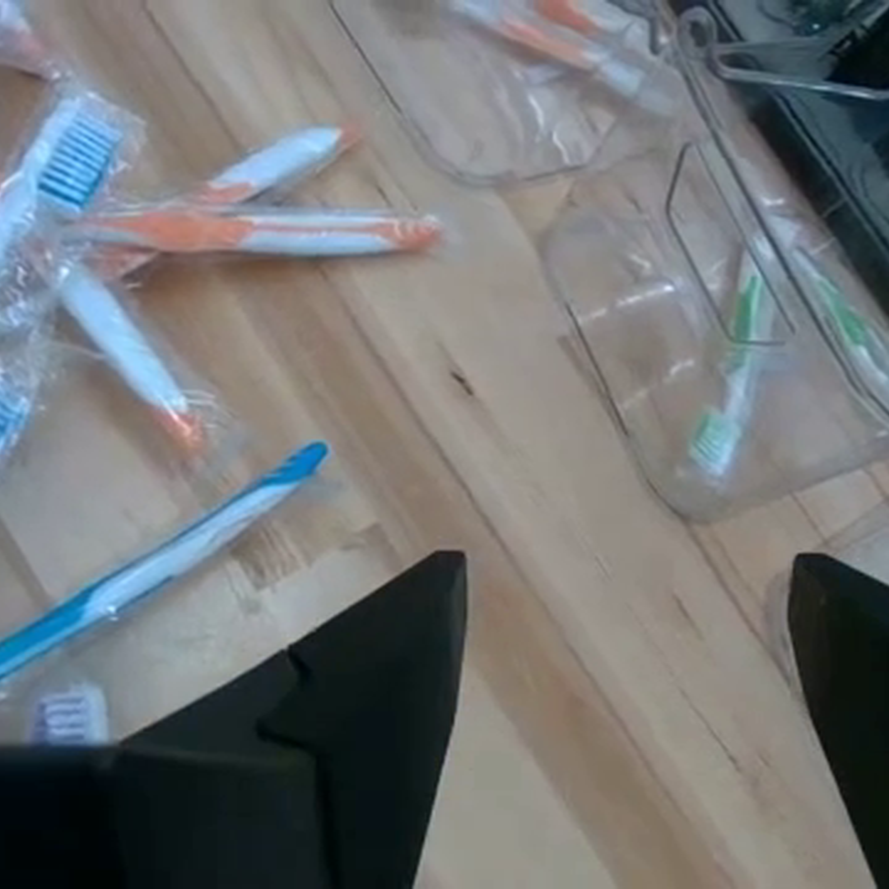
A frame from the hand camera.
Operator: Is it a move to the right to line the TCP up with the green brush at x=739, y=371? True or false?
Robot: true
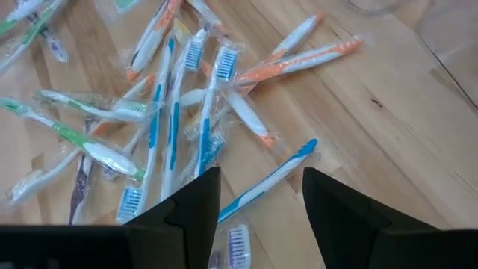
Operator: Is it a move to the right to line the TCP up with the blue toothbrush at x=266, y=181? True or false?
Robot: true
